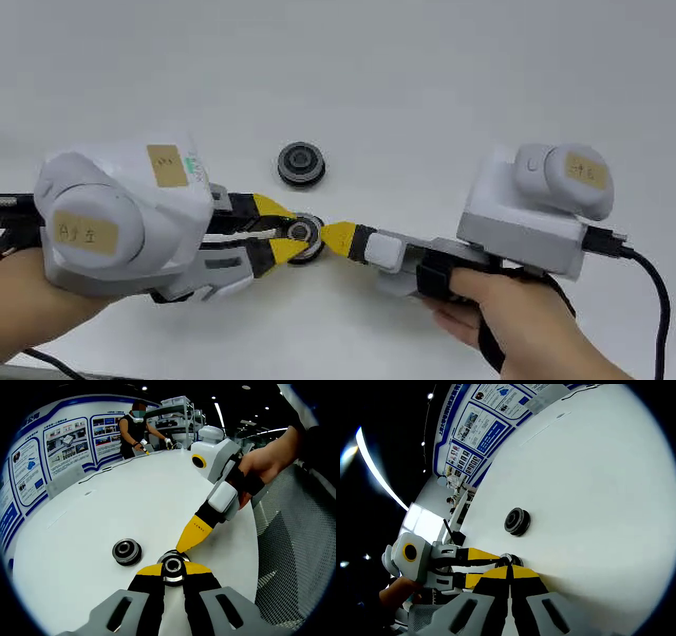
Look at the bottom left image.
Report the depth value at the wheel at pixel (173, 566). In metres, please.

0.124

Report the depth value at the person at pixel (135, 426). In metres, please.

1.100

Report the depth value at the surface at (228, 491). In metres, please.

0.110

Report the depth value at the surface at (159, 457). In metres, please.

0.874

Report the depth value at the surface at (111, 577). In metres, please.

0.125

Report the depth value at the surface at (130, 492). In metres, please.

0.339

